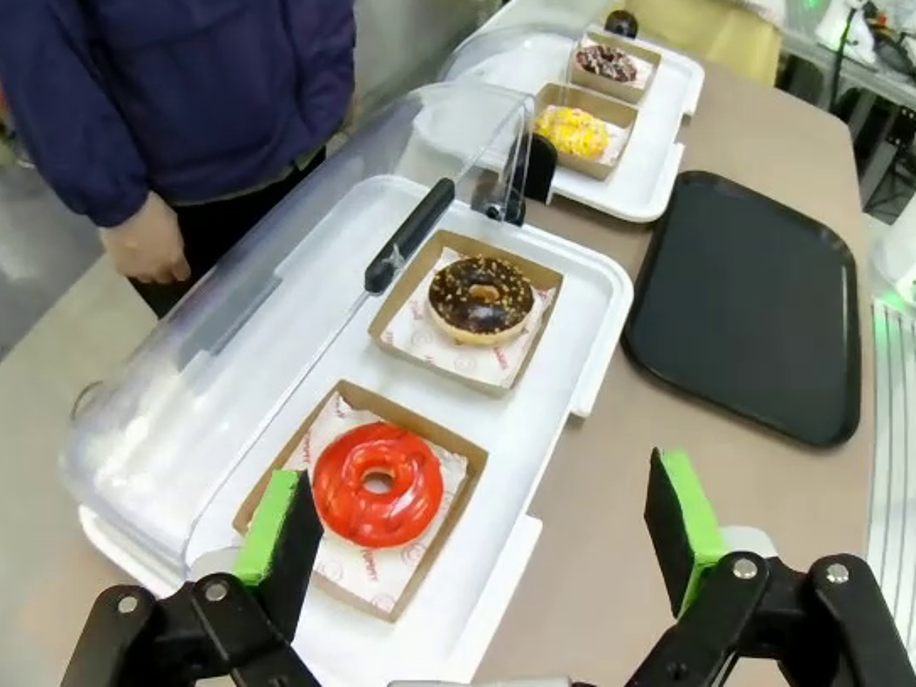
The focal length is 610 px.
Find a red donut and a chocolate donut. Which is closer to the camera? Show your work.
Red donut: at (372, 518), depth ≈ 38.8 cm
Chocolate donut: at (480, 298), depth ≈ 52.7 cm
Compare the depths: 38.8 < 52.7
Answer: red donut
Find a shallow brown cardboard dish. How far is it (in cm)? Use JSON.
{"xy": [616, 112], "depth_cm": 77.3}
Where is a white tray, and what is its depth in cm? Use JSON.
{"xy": [440, 637], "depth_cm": 36.6}
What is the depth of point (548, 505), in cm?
44.4
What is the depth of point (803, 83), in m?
1.62
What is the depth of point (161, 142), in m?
0.58
